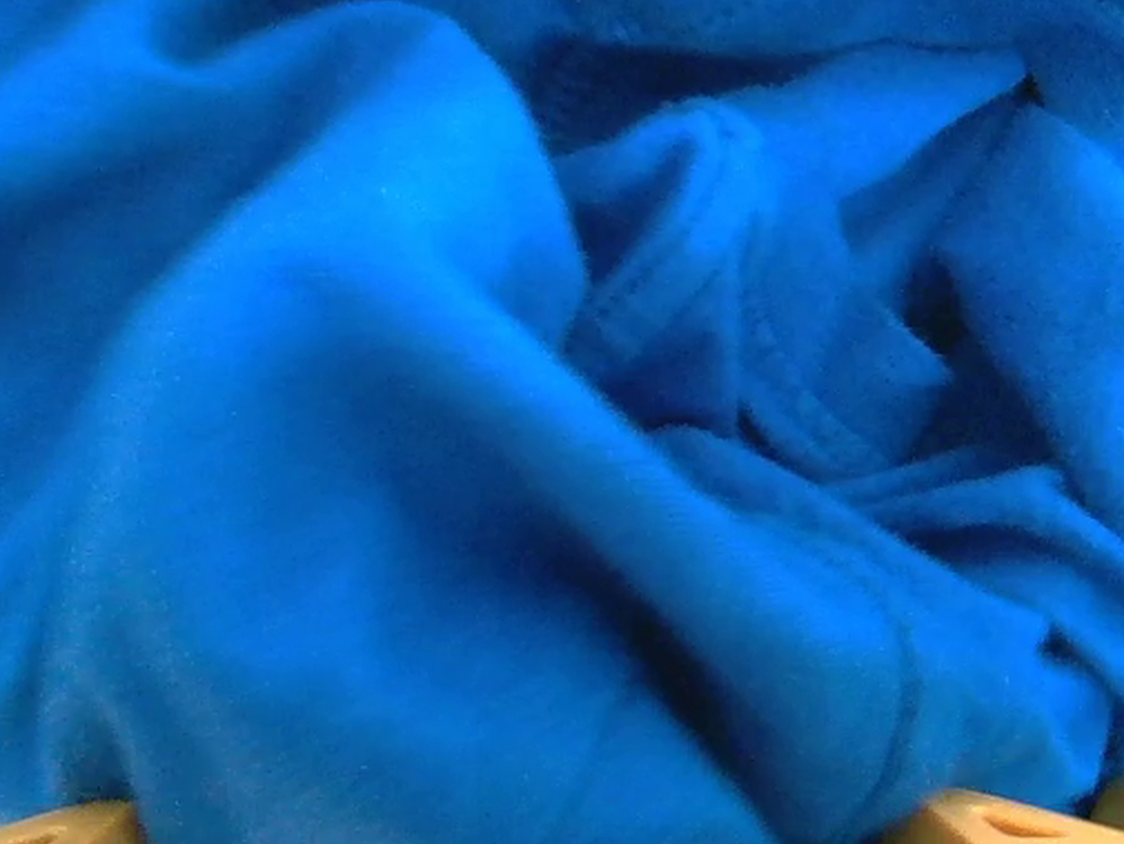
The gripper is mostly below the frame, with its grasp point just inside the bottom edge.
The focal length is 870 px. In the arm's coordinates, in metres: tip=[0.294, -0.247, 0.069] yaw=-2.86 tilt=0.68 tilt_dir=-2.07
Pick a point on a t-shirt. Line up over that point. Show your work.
T-shirt: at (357, 653)
Spot straight below the gripper: (510, 829)
Offset right in the picture ≈ -0.022 m
Offset up in the picture ≈ 0.022 m
Picture right, in the arm's axes = (cos(yaw), sin(yaw)) = (cos(-2.86), sin(-2.86)) = (-0.961, -0.278)
Picture up, in the arm's axes = (-sin(yaw), cos(yaw)) = (0.278, -0.961)
Move = offset right · picture right + offset up · picture up = -0.022 · (-0.961, -0.278) + 0.022 · (0.278, -0.961) = (0.027, -0.015) m
New position = tip + move = (0.294, -0.247) + (0.027, -0.015) = (0.321, -0.262) m
Distance to move = √(0.027² + (-0.015)²) = 0.031 m
Lined up already (within 0.02 m)? 0.031 ≥ 0.02, so no
